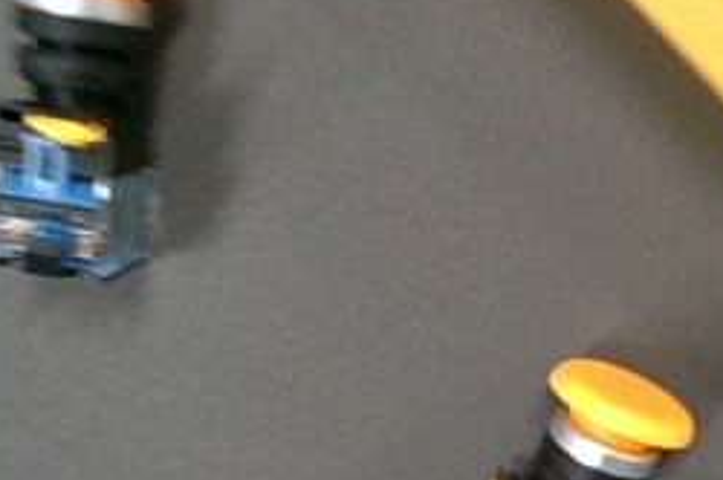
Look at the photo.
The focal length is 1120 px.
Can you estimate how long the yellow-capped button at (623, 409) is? I make the yellow-capped button at (623, 409) about 39 millimetres.
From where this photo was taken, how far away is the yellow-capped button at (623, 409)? That's 273 millimetres.
